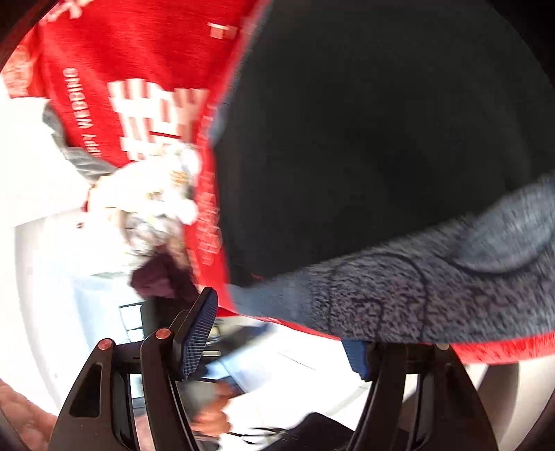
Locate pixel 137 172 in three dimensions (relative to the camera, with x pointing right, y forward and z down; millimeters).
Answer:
(-443, 576, -207)

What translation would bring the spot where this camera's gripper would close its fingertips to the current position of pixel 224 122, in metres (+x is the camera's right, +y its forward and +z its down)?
(-0.070, 0.142, -0.200)

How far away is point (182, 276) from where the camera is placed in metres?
0.846

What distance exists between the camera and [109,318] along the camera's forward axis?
2.959 m

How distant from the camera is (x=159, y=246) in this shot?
79.0 cm

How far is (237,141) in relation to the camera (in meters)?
0.225

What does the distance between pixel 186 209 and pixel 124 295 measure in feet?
12.914

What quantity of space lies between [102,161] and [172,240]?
451mm

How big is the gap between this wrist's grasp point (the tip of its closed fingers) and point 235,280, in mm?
156

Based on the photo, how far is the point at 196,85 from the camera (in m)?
0.378

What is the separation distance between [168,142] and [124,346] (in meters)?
0.622

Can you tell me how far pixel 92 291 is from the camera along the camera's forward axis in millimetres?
2867

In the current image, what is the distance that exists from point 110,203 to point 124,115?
34.4cm

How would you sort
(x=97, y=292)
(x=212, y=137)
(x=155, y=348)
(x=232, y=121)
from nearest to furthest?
(x=155, y=348) → (x=232, y=121) → (x=212, y=137) → (x=97, y=292)

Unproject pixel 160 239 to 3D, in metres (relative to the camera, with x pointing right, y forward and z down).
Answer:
(-0.439, 0.755, 0.011)

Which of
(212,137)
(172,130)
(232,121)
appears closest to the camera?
(232,121)

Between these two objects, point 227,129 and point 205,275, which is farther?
point 205,275

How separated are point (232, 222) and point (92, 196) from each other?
770 mm

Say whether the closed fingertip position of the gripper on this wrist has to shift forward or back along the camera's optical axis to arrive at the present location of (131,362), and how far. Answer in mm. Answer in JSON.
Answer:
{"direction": "back", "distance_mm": 66}

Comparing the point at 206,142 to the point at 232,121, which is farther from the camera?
the point at 206,142

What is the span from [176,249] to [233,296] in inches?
25.93

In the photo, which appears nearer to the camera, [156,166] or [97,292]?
[156,166]

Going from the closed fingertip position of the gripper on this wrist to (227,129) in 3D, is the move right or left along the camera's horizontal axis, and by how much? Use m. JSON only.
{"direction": "left", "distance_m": 0.064}

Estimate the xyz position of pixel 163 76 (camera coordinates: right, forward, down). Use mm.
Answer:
(-237, 319, -345)

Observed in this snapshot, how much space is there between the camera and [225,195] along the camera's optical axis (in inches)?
11.42

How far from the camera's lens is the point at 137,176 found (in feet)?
1.887

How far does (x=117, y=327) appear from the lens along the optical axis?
300.6cm
